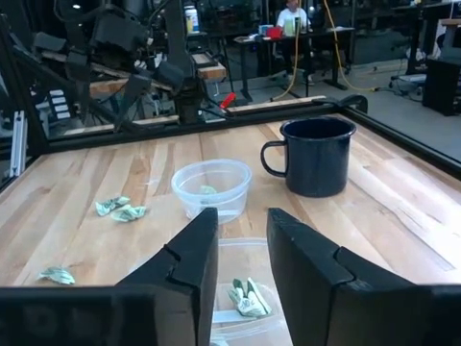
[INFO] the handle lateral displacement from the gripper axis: 3 in to the right
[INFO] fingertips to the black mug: 12 in
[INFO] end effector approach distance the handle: 14 in
